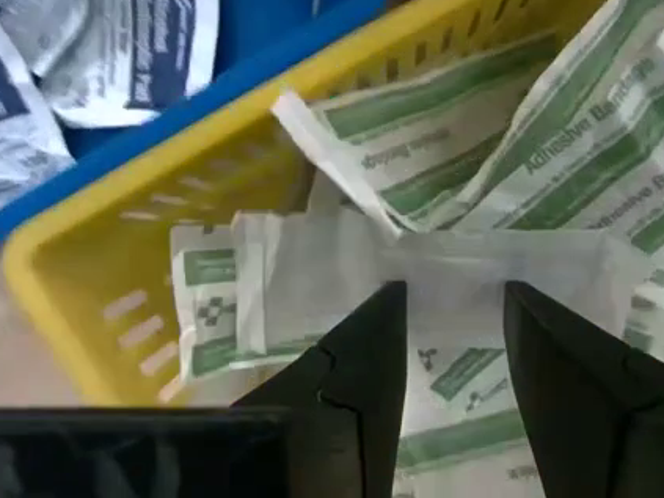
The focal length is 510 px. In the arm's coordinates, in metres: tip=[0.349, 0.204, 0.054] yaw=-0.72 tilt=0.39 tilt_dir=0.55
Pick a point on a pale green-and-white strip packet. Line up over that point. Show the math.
Pale green-and-white strip packet: at (451, 272)
Spot straight below the gripper: (455, 308)
Error right in the image ≈ -0.002 m
Error up in the image ≈ 0.009 m
Image right, in the arm's axes = (cos(yaw), sin(yaw)) = (cos(-0.72), sin(-0.72)) = (0.752, -0.659)
Image up, in the arm's axes = (-sin(yaw), cos(yaw)) = (0.659, 0.752)
Move = error right × image right + error up × image up = -0.002 × (0.752, -0.659) + 0.009 × (0.659, 0.752) = (0.004, 0.008) m
New position = tip + move = (0.349, 0.204) + (0.004, 0.008) = (0.353, 0.212) m
Distance to move = √(0.004² + 0.008²) = 0.009 m
Lined up before the move (within 0.02 m)? 0.009 < 0.02, so yes
